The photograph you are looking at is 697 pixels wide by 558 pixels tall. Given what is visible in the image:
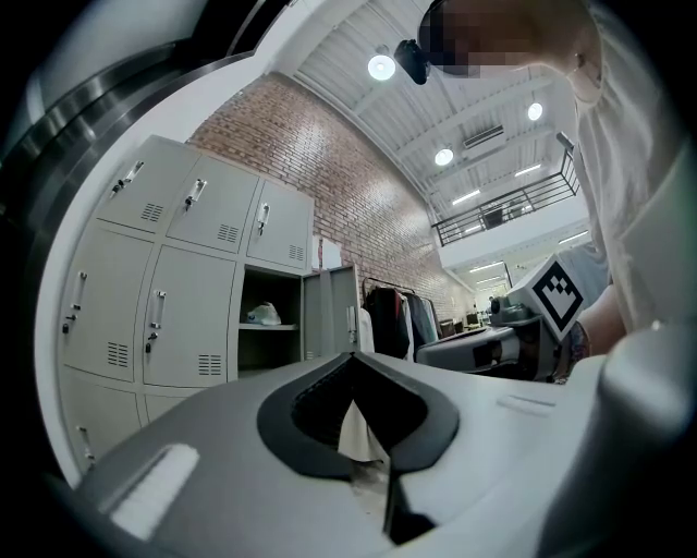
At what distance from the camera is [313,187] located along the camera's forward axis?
1.503 meters

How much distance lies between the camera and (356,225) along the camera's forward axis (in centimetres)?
186.0

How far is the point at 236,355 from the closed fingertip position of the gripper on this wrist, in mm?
531

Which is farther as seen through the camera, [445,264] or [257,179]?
[445,264]

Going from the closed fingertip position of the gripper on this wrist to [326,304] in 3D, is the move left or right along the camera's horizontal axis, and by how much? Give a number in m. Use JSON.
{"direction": "left", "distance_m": 0.094}

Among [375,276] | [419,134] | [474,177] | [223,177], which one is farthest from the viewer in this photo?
[474,177]

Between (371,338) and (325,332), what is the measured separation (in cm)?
60.8

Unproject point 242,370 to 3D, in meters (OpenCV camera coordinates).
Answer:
(-0.487, 0.427, 0.616)

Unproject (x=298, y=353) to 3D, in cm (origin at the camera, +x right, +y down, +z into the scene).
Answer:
(-20.5, 31.7, 62.5)

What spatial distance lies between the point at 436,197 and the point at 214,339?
656.4 centimetres

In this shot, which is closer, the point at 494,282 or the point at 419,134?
the point at 419,134

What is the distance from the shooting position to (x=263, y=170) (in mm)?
1128

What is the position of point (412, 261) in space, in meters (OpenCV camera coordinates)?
(1.132, -0.284, 2.822)

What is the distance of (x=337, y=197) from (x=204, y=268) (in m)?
1.602

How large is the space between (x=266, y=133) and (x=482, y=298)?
690.9cm

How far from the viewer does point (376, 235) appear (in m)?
2.125

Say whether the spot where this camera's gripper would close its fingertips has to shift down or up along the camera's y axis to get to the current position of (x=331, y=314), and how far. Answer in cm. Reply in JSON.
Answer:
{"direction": "down", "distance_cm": 8.6}

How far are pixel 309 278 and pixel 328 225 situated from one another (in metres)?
0.965

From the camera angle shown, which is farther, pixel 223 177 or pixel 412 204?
pixel 412 204

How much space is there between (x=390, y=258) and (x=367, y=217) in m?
0.644

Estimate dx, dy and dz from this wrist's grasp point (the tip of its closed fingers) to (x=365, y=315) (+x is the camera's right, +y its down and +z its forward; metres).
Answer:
(0.105, 0.212, 0.996)

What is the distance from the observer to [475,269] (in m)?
4.654

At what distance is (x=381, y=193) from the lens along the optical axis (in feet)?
8.800

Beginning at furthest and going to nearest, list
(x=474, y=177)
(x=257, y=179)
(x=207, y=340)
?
(x=474, y=177) > (x=257, y=179) > (x=207, y=340)

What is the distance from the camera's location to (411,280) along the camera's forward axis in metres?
2.566

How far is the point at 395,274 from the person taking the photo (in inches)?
87.80

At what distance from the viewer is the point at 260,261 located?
58.7 cm
